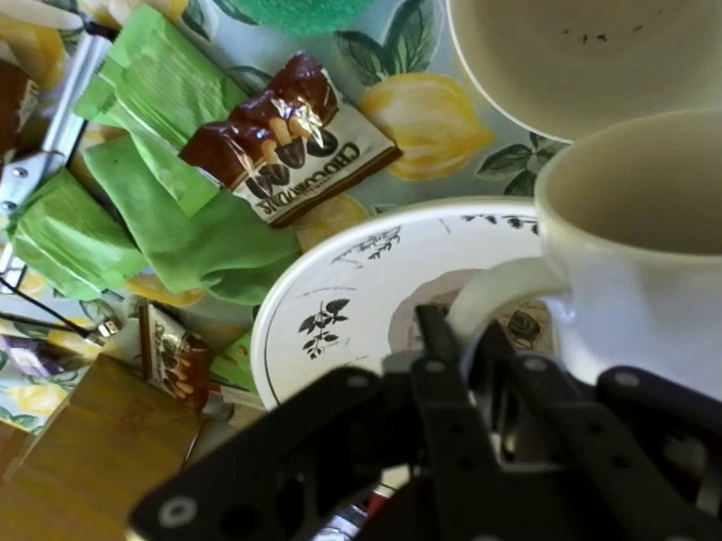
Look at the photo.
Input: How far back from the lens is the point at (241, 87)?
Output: 33.5 centimetres
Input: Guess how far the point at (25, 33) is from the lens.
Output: 33.3 centimetres
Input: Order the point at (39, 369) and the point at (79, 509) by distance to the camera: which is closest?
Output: the point at (79, 509)
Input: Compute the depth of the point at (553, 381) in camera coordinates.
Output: 11.8 centimetres
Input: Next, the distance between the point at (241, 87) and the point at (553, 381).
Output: 28.0 centimetres
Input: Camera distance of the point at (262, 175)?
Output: 34.0 centimetres
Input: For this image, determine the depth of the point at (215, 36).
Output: 31.8 centimetres
